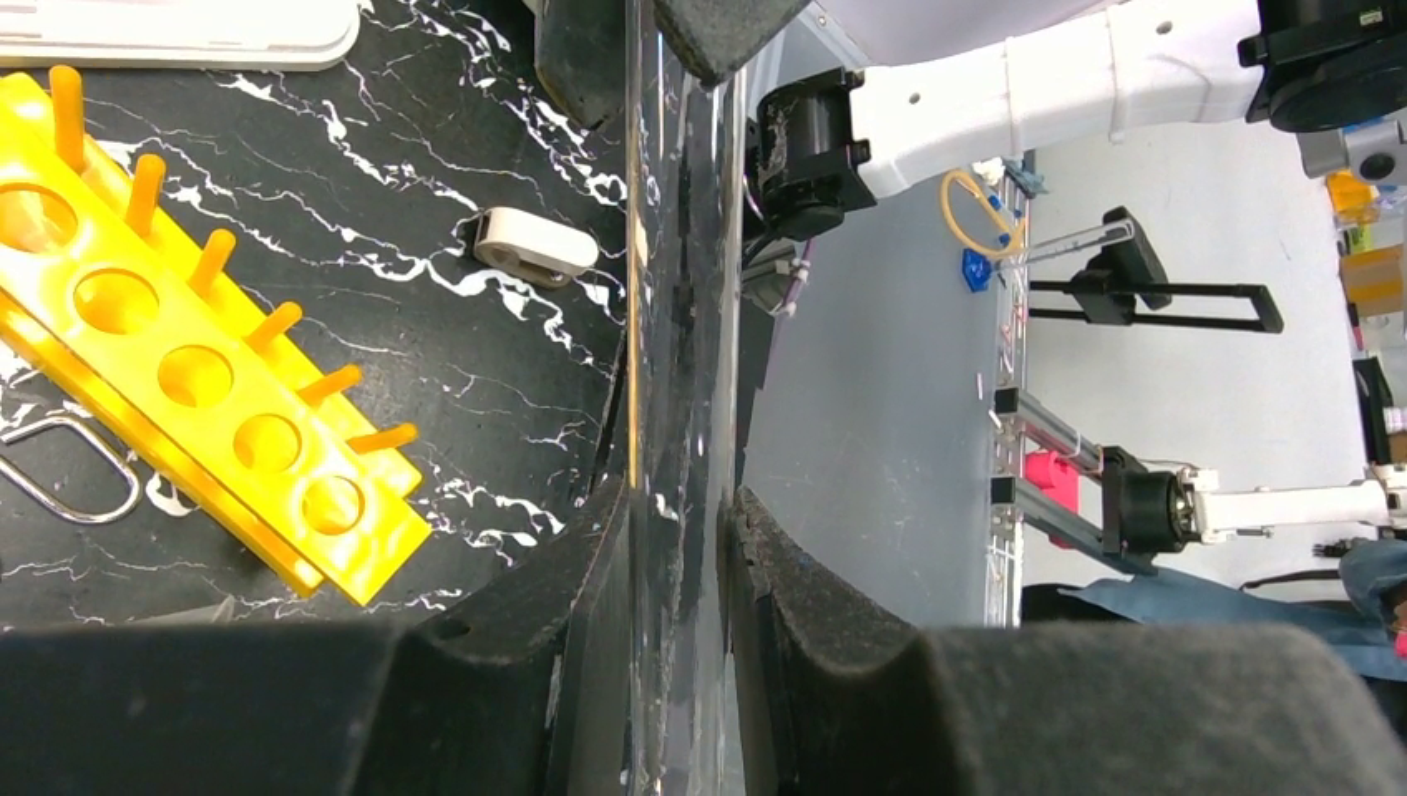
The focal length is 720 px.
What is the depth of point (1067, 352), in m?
2.224
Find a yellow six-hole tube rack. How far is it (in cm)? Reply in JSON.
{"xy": [130, 319], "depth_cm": 23.3}
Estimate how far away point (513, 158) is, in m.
0.441
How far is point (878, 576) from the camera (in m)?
0.637
